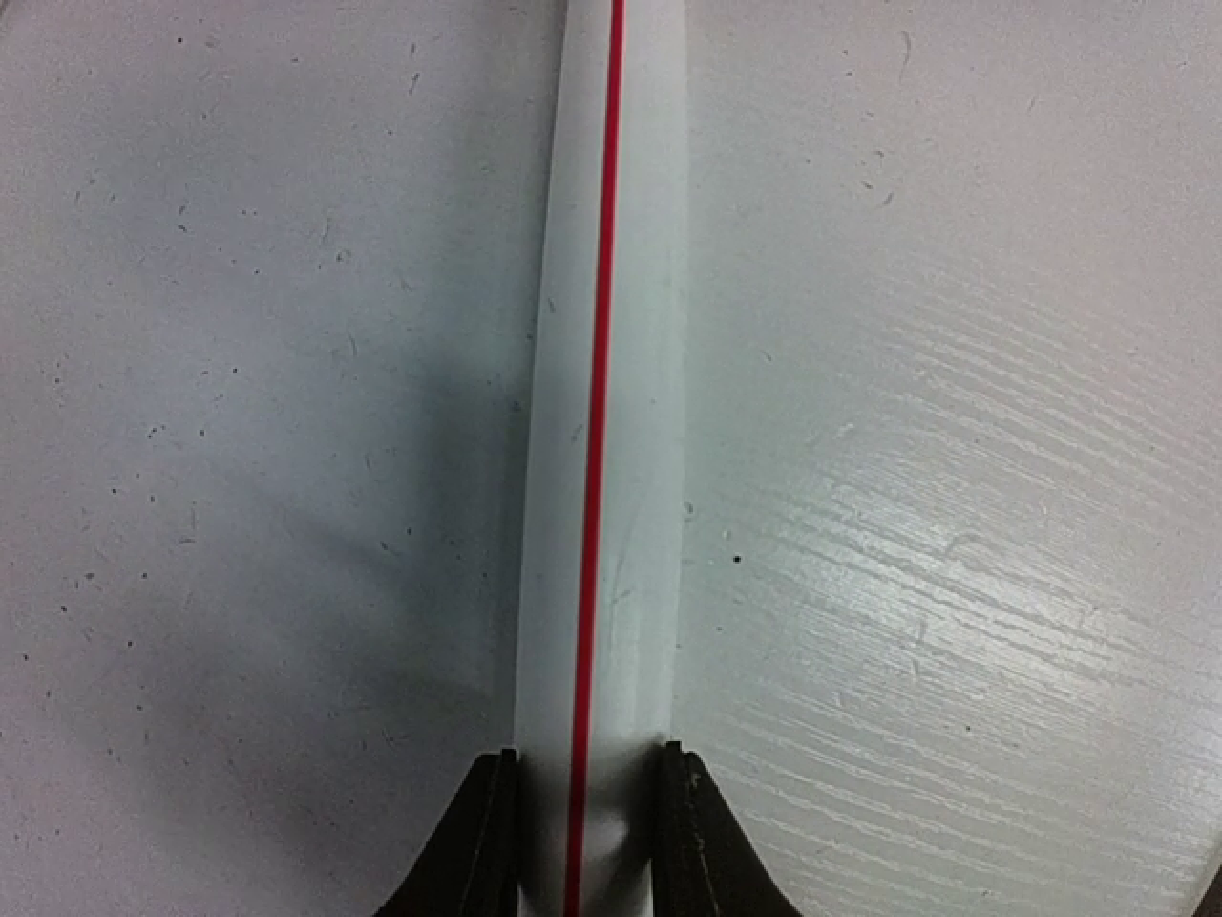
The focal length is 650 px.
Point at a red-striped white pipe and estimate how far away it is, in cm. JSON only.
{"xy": [604, 478], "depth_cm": 10.7}
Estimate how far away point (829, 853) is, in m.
0.098
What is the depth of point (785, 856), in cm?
10.0
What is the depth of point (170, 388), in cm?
13.7
